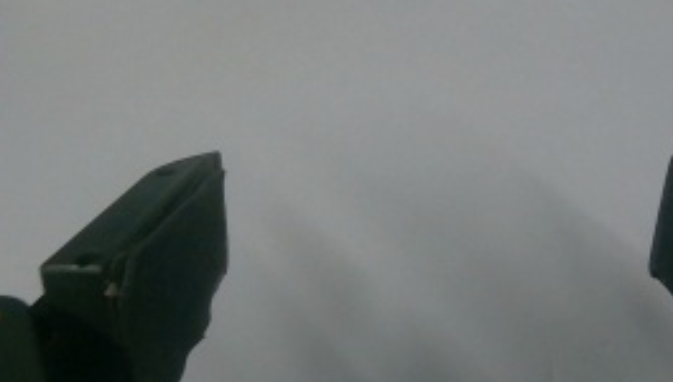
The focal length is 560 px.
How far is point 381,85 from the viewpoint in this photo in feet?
0.637

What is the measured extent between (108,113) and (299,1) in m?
0.085

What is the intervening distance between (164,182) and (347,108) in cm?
11.4

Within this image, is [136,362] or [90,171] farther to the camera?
[90,171]

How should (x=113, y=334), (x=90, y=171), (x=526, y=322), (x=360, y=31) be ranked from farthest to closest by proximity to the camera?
(x=360, y=31)
(x=90, y=171)
(x=526, y=322)
(x=113, y=334)

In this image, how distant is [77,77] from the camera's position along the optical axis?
0.686ft

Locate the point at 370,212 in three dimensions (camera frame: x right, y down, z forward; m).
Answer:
(0.011, 0.006, 0.167)

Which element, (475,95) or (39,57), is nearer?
(475,95)

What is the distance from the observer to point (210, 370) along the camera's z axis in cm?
14.7

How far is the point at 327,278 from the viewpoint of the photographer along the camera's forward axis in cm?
15.7

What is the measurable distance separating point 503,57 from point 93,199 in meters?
0.147

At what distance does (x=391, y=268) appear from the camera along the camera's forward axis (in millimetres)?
157

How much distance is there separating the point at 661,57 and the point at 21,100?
0.232 m

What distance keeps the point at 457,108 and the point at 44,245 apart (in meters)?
0.135

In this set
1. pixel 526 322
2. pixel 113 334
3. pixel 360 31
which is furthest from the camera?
pixel 360 31

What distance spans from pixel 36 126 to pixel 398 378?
0.149 meters

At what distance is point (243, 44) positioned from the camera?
0.211 metres

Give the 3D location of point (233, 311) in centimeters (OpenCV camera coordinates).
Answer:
(-2.7, 3.2, 15.5)

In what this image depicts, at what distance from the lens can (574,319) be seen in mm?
144

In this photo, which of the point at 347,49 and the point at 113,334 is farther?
the point at 347,49

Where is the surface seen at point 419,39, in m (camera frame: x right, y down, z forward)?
(0.032, -0.058, 0.205)

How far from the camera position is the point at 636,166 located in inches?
6.55

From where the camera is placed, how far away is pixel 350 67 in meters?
0.200
